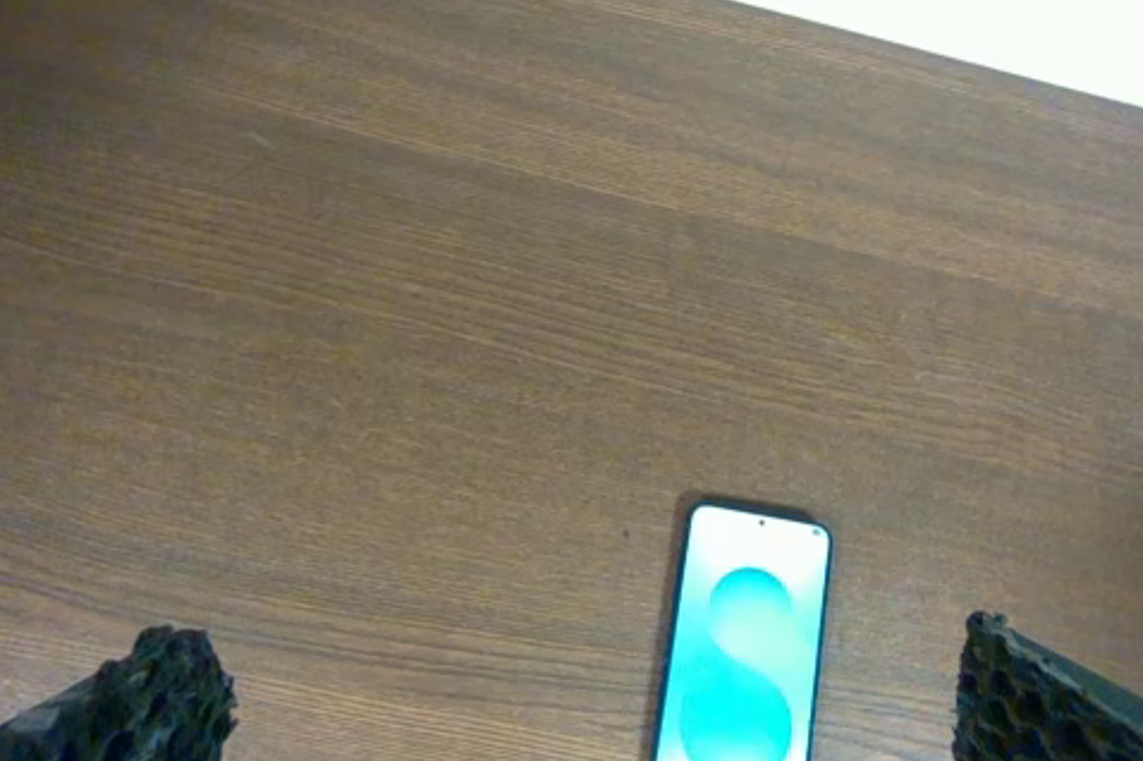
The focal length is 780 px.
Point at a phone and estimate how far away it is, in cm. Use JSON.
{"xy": [747, 635], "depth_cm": 38.1}
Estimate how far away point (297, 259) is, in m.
0.406
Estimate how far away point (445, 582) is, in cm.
37.8
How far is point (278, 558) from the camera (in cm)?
37.1
